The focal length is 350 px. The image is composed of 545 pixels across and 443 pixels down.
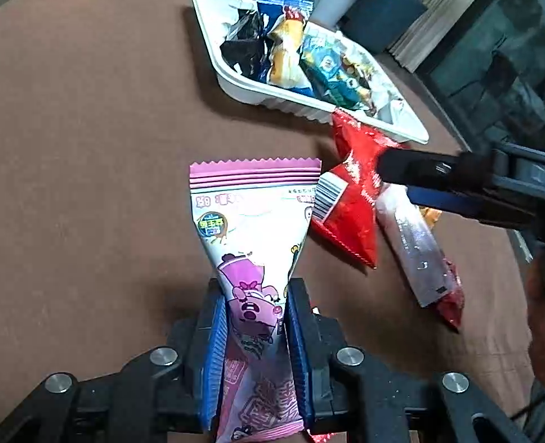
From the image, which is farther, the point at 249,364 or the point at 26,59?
the point at 26,59

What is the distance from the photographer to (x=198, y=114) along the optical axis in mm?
256

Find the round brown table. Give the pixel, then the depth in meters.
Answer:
(53, 156), 0.175 meters

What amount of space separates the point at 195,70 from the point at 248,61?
49mm

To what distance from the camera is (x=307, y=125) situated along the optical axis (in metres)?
0.319

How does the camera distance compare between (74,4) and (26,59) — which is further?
(74,4)

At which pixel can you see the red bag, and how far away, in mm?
[351, 207], 234 mm

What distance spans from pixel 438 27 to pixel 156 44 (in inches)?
97.67

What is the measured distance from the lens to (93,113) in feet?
0.677

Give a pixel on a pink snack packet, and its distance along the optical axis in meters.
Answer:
(253, 212), 0.125 meters

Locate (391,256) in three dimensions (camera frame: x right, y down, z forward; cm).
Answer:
(9.9, 2.9, 27.9)

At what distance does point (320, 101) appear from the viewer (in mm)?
303

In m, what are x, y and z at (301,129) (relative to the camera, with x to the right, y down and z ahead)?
(0.027, -0.084, 0.312)

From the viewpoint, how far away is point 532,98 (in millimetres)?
2064

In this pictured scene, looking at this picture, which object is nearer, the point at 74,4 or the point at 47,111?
the point at 47,111

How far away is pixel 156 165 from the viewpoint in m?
0.211

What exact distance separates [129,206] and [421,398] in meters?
0.172

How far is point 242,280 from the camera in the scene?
0.368 feet

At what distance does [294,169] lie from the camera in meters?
0.132

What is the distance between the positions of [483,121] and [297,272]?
2811mm

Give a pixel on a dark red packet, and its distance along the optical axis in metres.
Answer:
(450,302), 0.258 metres
